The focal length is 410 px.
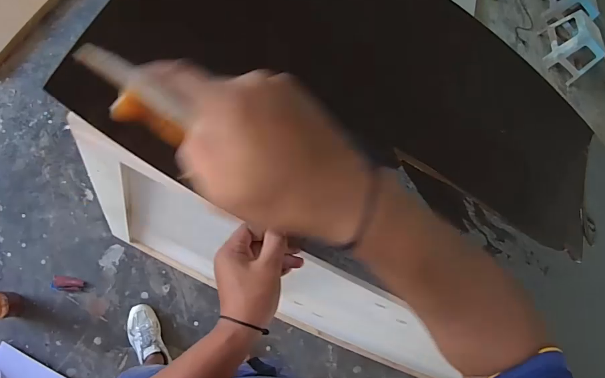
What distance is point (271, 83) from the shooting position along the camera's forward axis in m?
0.21

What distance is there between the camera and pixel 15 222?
45.19 inches

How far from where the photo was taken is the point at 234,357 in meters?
0.37

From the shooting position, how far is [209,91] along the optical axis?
197mm

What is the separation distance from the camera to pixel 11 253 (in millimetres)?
1117

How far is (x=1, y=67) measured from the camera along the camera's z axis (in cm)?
120.7

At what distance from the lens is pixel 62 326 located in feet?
3.70

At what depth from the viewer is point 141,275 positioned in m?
1.29

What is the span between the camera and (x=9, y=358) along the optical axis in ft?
3.30
